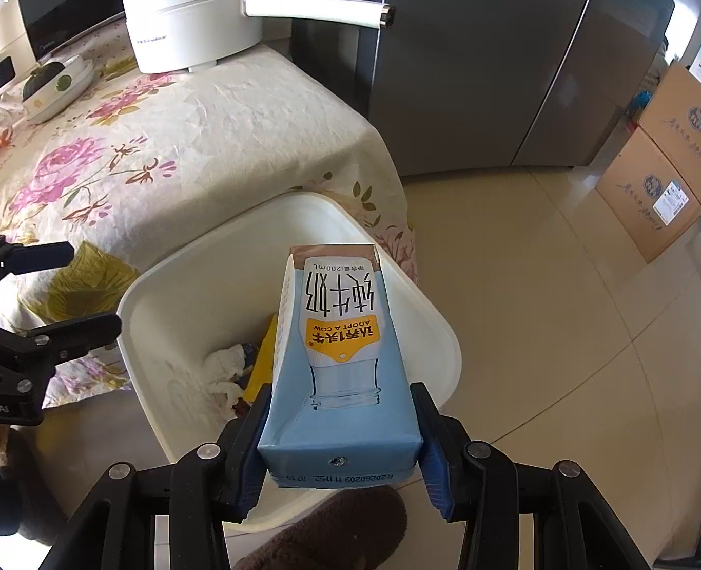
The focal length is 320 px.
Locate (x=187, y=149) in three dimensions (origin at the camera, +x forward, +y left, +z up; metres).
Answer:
(0.239, 0.145, 0.125)

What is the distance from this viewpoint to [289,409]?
8.7cm

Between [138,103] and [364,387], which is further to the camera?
[138,103]

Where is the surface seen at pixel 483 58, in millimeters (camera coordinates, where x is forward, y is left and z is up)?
(393, -221, 382)

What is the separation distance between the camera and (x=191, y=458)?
0.067m

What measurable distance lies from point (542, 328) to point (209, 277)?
0.565 metres

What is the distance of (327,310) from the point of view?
4.82 inches

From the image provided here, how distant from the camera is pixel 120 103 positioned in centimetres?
30.7

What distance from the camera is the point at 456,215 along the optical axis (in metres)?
0.626

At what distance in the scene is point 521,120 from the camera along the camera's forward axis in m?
0.547

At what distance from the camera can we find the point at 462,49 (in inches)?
14.67

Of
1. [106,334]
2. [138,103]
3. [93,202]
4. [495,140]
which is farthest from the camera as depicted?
[495,140]

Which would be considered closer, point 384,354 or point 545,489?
point 545,489

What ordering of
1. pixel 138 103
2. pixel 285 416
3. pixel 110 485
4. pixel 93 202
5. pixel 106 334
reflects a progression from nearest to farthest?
1. pixel 110 485
2. pixel 285 416
3. pixel 106 334
4. pixel 93 202
5. pixel 138 103

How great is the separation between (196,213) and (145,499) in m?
0.207

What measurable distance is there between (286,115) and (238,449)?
288mm

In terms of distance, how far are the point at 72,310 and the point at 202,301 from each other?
0.137 m

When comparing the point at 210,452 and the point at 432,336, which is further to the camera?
the point at 432,336

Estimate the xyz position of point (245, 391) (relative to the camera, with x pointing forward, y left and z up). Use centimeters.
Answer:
(34.5, 12.4, -12.4)

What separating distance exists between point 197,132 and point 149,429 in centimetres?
42.7

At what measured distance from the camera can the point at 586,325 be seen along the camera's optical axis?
53.6 cm

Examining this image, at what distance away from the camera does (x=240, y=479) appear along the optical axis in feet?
0.214

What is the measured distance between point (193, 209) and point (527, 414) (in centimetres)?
55.4
